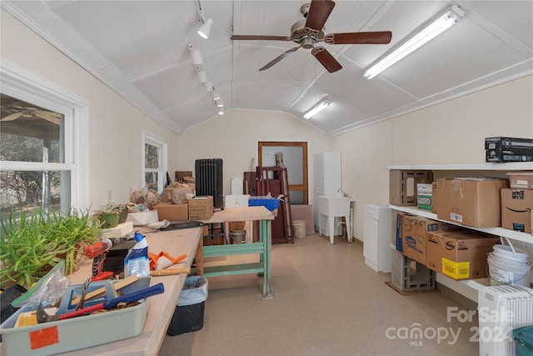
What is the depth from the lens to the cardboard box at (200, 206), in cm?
268.4
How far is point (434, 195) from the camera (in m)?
2.51
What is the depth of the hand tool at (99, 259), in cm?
128.2
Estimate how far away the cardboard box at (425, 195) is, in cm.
273.9
